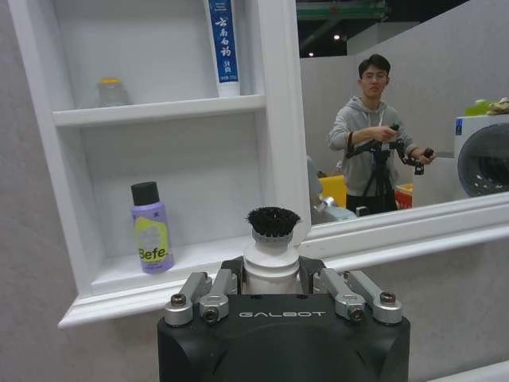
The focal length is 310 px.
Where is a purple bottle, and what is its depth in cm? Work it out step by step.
Location: (149, 211)
Edge pixels: (144, 182), (158, 272)
Size in pixels = √((158 − 144)² + (272 − 182)²) = 91 px
Physical size ≈ 11.3 cm
Depth = focal length × physical size / size in pixels = 310 × 11.3 / 91 = 38.5 cm
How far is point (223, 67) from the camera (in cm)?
39.5
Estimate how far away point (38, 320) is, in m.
0.451
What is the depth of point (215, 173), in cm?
46.3
